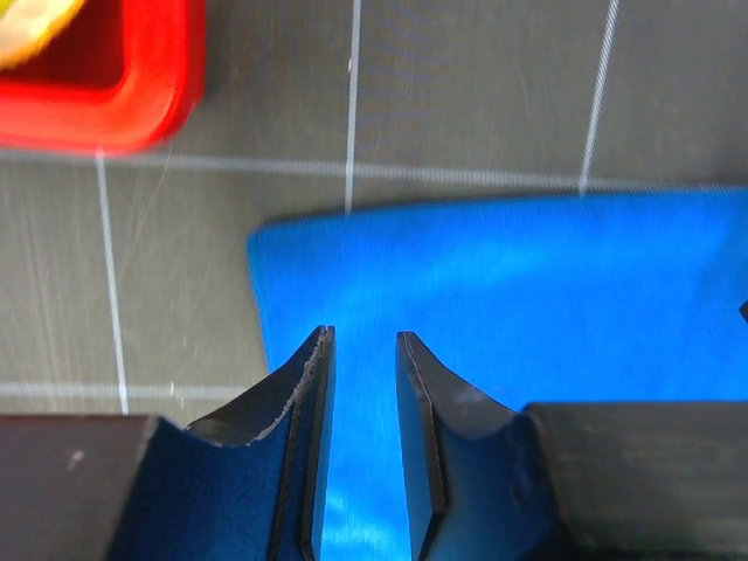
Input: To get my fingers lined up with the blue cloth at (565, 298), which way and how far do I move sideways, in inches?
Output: Just about 3.7 in right.
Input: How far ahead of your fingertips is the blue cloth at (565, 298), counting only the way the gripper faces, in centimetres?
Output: 5.0 cm forward.
